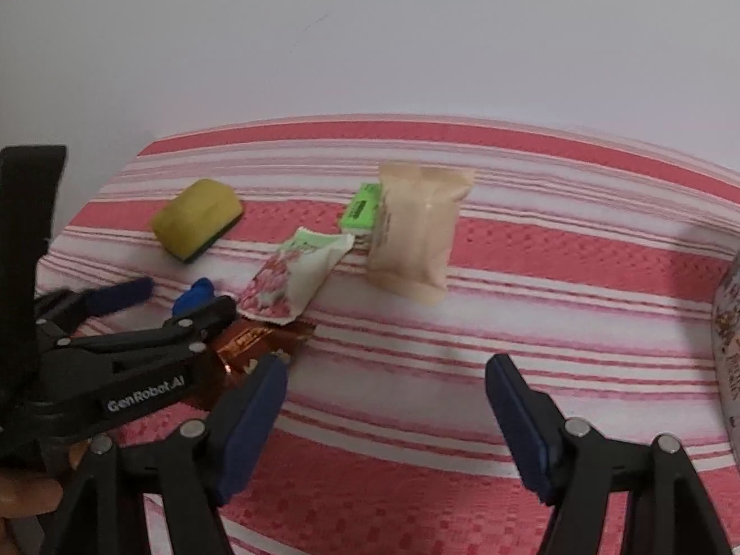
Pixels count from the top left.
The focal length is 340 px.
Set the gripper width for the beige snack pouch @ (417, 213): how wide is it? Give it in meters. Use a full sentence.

The beige snack pouch @ (417, 213) is roughly 0.041 m across.

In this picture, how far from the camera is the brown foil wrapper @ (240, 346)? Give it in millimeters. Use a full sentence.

Measured from the camera, the brown foil wrapper @ (240, 346) is 148 mm away.

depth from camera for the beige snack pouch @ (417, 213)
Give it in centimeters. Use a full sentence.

Along the camera's viewing axis, the beige snack pouch @ (417, 213) is 16.3 cm out.

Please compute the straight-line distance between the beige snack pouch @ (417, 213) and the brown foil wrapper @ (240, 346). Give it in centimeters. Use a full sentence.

The 3D distance between the beige snack pouch @ (417, 213) and the brown foil wrapper @ (240, 346) comes to 10.6 cm.

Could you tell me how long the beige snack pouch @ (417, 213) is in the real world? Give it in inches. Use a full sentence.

Along its longest axis, the beige snack pouch @ (417, 213) measures 2.8 in.

